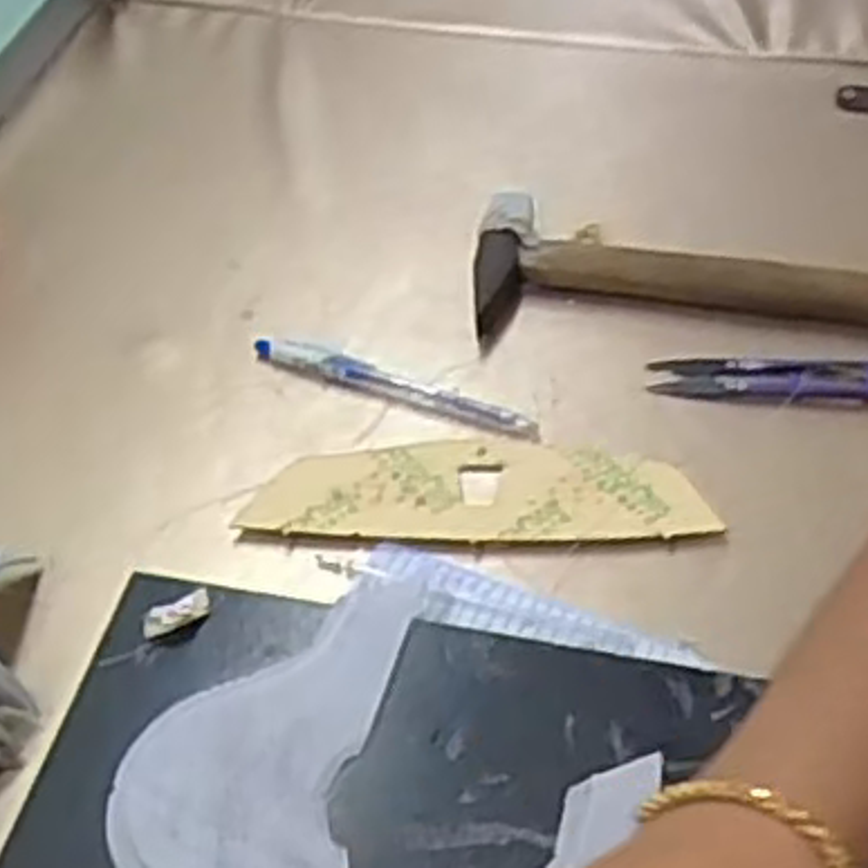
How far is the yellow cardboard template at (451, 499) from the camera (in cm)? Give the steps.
Endpoints: (233, 518), (720, 518)
True size ≈ 20.0 cm
Size in the image = 720 - 233 = 487 px
Focal length ≈ 1310 px
Depth = focal length * true size / size in the image = 1310 * 20.0 / 487 = 53.8 cm
